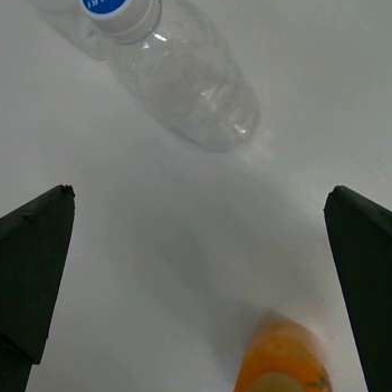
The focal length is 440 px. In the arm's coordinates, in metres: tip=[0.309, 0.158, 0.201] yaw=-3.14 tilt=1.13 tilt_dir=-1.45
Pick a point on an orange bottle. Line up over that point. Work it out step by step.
Orange bottle: at (283, 372)
Where the gripper would land: (265, 229)
Error right in the picture: about 0.016 m
Error up in the picture: about -0.085 m
Picture right, in the arm's axes = (cos(yaw), sin(yaw)) = (cos(-3.14), sin(-3.14)) = (-1.000, -0.002)
Picture up, in the arm's axes = (-sin(yaw), cos(yaw)) = (0.002, -1.000)
Move = error right * picture right + error up * picture up = 0.016 * (-1.000, -0.002) + (-0.085) * (0.002, -1.000) = (-0.016, 0.085) m
Goal = tip + move = (0.309, 0.158) + (-0.016, 0.085) = (0.293, 0.243) m
Length of the move = sqrt((-0.016)^2 + 0.085^2) = 0.086 m
Lined up to begin with (within 0.02 m)? 0.086 >= 0.02, so no
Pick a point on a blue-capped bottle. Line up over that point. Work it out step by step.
Blue-capped bottle: at (171, 67)
Where the gripper would land: (265, 229)
Error right in the picture: about -0.030 m
Error up in the picture: about 0.074 m
Picture right, in the arm's axes = (cos(yaw), sin(yaw)) = (cos(-3.14), sin(-3.14)) = (-1.000, -0.002)
Picture up, in the arm's axes = (-sin(yaw), cos(yaw)) = (0.002, -1.000)
Move = error right * picture right + error up * picture up = -0.030 * (-1.000, -0.002) + 0.074 * (0.002, -1.000) = (0.030, -0.074) m
Goal = tip + move = (0.309, 0.158) + (0.030, -0.074) = (0.339, 0.084) m
Length of the move = sqrt(0.030^2 + (-0.074)^2) = 0.080 m
Lined up to begin with (within 0.02 m)? 0.080 >= 0.02, so no
